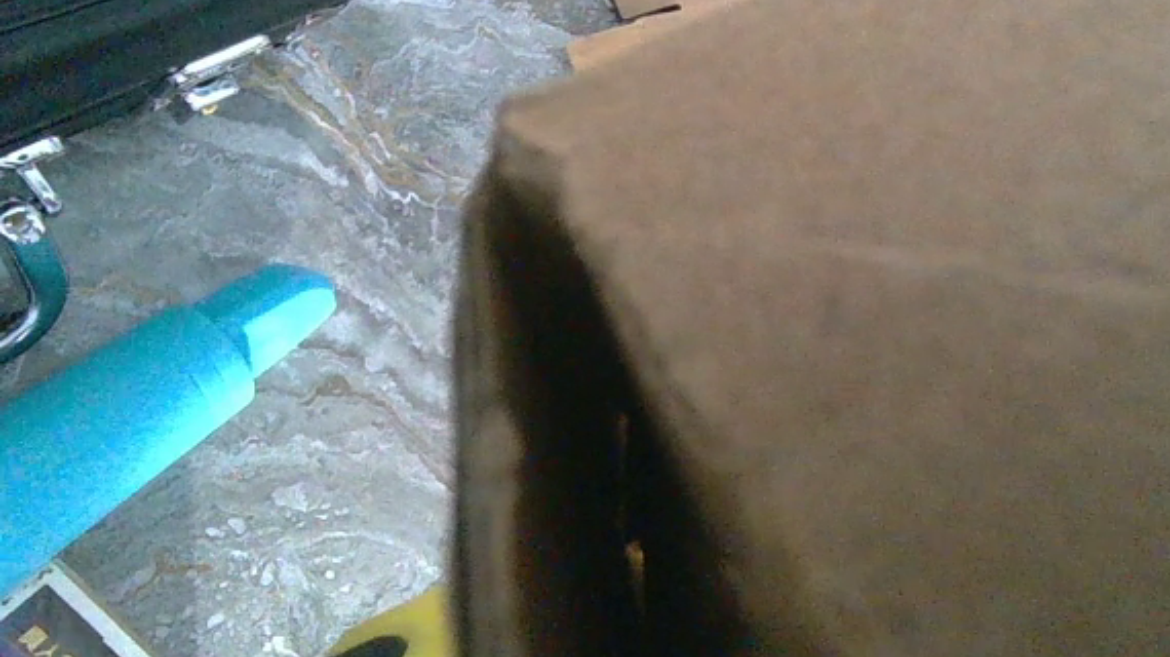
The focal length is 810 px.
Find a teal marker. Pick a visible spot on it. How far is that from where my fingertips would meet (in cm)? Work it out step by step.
Where the fingertips would meet: pixel (678, 554), depth ≈ 9.3 cm
Teal marker: pixel (89, 436), depth ≈ 17.4 cm
Ahead = object depth - fingertip depth = 17.4 - 9.3 = 8.1 cm
Right of the fingertips ≈ -12.8 cm
Down from the fingertips ≈ 0.5 cm
Distance = √(ahead² + right² + down²) = √(8.1² + (-12.8)² + 0.5²) = 15.2 cm
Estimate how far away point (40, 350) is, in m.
0.194
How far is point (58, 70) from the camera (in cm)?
15.4
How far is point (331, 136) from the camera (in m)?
0.260
